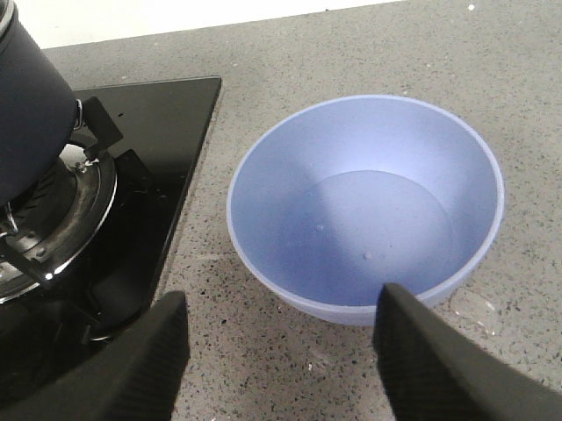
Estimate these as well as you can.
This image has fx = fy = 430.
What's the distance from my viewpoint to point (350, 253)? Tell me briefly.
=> Close to 0.285 metres.
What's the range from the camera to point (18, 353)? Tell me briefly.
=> 0.299 metres from the camera.
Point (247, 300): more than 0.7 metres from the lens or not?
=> no
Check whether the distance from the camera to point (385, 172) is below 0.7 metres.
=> yes
